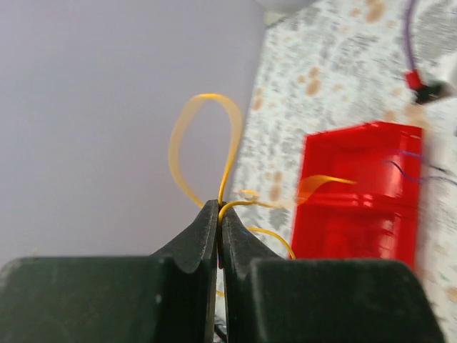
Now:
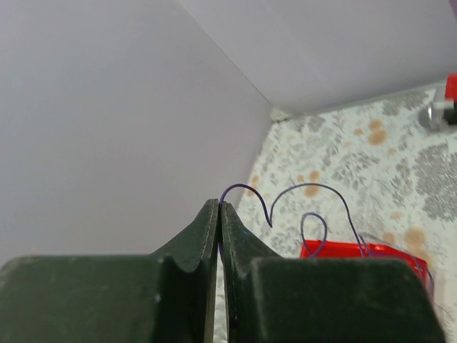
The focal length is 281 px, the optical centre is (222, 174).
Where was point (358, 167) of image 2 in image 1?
[355, 52]
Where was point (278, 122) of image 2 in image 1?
[273, 26]
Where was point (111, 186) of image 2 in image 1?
[120, 127]
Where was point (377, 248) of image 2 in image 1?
[374, 125]
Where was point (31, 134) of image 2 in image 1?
[33, 94]
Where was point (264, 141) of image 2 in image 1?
[261, 51]
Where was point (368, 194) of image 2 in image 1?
[367, 77]
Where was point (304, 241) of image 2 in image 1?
[308, 136]
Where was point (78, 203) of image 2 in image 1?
[95, 148]
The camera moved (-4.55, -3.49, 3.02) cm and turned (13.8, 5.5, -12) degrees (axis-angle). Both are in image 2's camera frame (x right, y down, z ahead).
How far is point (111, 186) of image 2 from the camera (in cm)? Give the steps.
Same point in image 1: (120, 127)
Lens distortion: small
With the camera's turn undone = (120, 127) rotated by (-13.8, -5.5, 12) degrees = (96, 171)
Shift in x = 96 - 111 = -15 px
Pixels from centre = 96 - 222 = -126 px
Depth = (focal length * move right - pixels from centre * move ahead) / shift = (281 * (-4.55) - (-126) * 3.02) / (-15) = (-1278.55 - (-380.52)) / (-15) = -898.03 / (-15) = 59.9 cm
